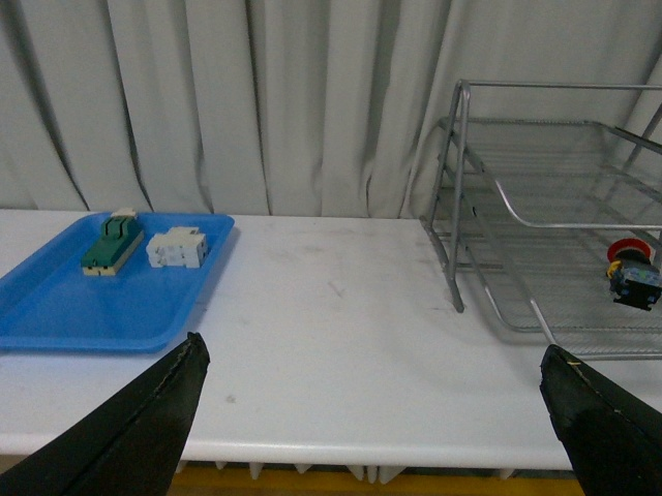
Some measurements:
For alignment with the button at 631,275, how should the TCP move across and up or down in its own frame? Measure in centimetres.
right by 27.9 cm; down by 14.3 cm

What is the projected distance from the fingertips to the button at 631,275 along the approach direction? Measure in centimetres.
25.0 cm

